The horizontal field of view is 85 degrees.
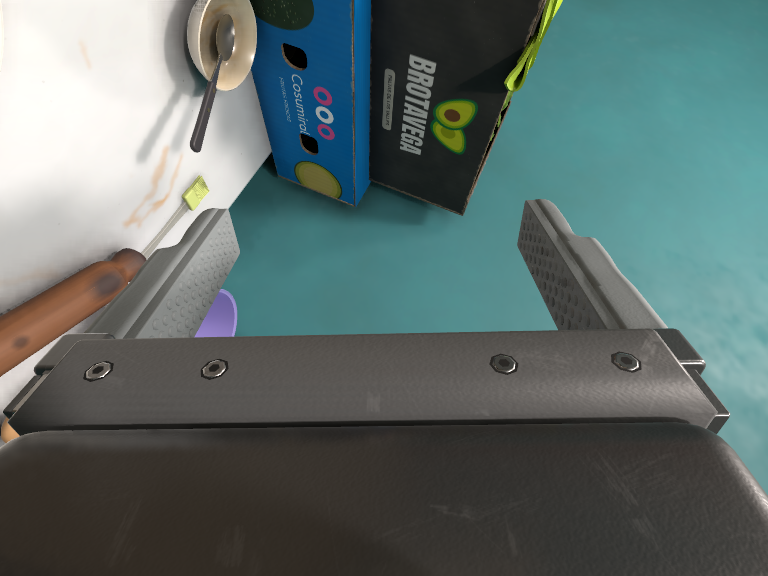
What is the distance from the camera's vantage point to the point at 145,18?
1.442 ft

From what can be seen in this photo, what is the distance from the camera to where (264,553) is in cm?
4.8

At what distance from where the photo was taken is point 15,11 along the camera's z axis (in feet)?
1.088

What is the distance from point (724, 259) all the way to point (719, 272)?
0.125ft

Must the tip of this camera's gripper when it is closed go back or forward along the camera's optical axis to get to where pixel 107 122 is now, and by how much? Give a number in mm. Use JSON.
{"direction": "forward", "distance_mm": 284}

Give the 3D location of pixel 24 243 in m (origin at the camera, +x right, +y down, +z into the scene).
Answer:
(-0.357, -0.044, 0.413)

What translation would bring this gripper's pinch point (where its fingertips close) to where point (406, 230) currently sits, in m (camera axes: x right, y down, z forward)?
(0.049, -0.094, 0.687)

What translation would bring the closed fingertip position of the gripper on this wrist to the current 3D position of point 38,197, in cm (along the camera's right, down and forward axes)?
(-33.6, -6.5, 24.6)

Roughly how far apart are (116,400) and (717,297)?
103.2 centimetres

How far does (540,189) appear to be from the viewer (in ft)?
3.003

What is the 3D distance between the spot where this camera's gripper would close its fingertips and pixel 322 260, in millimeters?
657

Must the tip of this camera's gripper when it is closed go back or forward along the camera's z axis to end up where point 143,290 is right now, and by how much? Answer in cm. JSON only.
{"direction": "back", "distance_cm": 4.8}

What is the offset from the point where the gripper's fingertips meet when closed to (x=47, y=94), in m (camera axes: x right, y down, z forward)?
(-0.303, -0.152, 0.216)

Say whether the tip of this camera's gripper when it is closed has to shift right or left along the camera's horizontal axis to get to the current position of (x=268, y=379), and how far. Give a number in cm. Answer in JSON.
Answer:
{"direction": "left", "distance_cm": 1.7}

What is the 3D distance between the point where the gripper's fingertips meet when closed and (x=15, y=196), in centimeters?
41.3

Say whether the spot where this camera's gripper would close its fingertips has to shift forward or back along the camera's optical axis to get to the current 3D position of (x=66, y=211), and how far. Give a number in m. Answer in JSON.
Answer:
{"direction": "forward", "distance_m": 0.280}

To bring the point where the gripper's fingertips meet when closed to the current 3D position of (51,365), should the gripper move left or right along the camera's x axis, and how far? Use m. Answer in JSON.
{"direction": "left", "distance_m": 0.068}

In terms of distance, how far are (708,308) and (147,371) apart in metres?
1.000

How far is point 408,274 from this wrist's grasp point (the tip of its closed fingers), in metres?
0.646

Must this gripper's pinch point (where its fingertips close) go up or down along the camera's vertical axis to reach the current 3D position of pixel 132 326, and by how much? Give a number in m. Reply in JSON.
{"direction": "down", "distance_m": 0.033}
